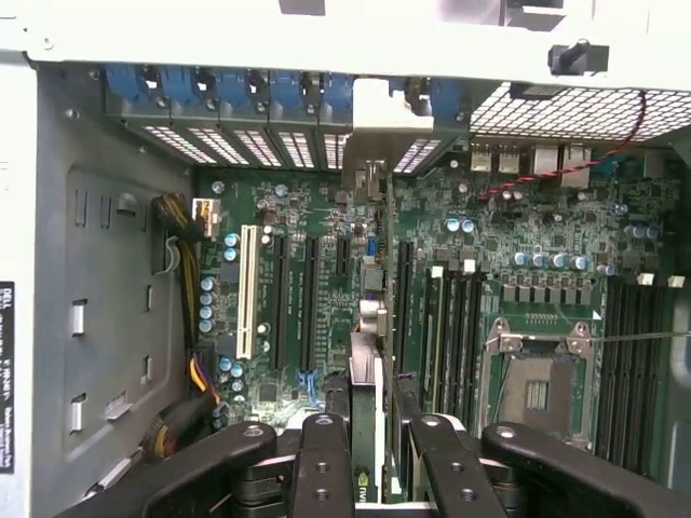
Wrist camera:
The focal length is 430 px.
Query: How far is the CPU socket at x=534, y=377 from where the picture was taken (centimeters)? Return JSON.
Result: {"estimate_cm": 28.7}
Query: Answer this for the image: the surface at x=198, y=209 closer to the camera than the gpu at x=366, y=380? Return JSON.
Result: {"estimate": false}
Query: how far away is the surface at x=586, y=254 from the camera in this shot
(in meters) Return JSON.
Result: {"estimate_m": 0.286}
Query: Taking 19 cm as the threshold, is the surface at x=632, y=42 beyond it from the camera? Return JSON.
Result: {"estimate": false}
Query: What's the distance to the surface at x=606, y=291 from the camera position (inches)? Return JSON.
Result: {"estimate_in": 11.3}
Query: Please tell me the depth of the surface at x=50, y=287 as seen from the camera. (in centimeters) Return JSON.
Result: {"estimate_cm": 14.8}
